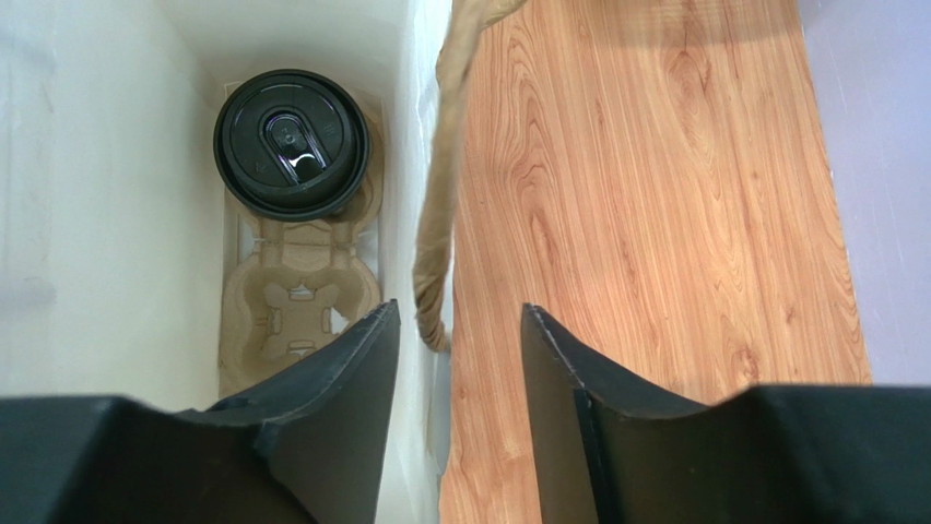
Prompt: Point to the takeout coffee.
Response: x=291, y=144

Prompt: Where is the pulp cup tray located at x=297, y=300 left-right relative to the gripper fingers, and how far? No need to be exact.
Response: Left 0.12 m.

